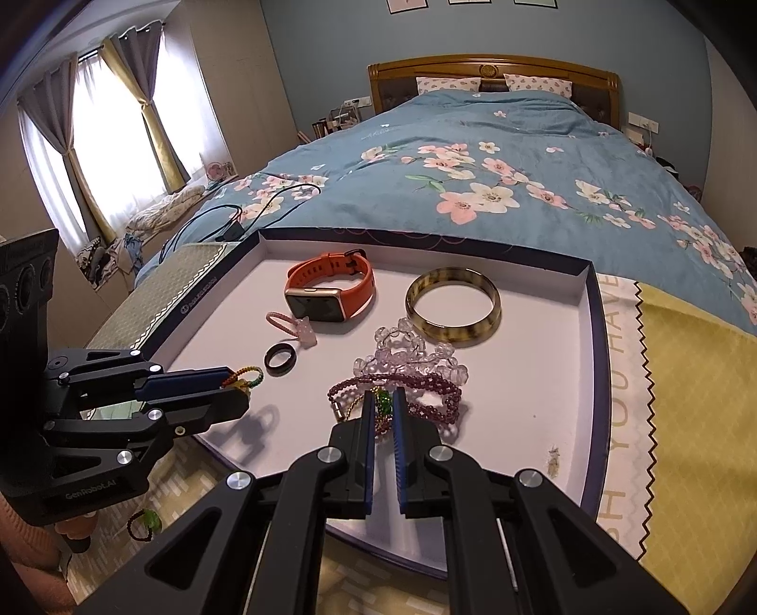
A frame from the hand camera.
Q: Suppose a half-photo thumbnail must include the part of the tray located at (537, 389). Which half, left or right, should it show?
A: right
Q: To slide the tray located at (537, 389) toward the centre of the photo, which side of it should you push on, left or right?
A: right
